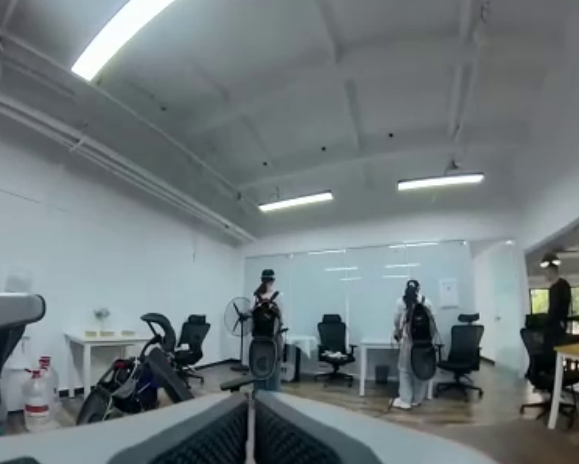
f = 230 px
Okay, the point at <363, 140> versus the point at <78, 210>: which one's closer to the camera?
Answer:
That's the point at <78, 210>.
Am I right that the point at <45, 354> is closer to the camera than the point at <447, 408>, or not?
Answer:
yep
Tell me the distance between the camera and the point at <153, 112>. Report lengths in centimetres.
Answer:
I'd estimate 288cm.
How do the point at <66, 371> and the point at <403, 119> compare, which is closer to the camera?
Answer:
Looks like the point at <66, 371>.
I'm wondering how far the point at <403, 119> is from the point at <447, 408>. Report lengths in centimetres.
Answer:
Estimated: 372cm.
